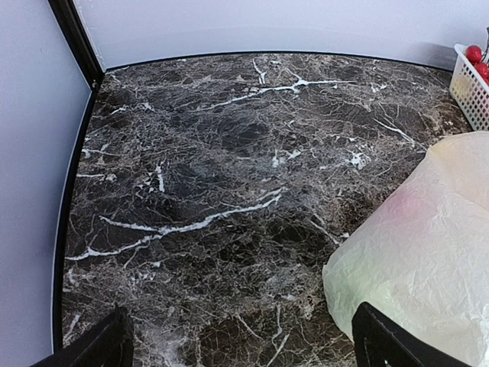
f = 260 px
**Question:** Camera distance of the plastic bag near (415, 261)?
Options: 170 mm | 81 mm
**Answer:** 170 mm

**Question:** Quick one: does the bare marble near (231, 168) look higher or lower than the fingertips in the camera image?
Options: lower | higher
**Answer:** higher

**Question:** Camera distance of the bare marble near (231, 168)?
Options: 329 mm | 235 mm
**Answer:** 329 mm

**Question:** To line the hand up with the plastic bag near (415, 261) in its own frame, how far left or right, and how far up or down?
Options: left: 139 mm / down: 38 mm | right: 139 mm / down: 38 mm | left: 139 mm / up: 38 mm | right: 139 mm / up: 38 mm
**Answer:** right: 139 mm / down: 38 mm

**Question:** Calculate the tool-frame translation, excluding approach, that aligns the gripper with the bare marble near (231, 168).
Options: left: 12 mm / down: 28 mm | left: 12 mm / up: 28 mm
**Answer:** left: 12 mm / down: 28 mm

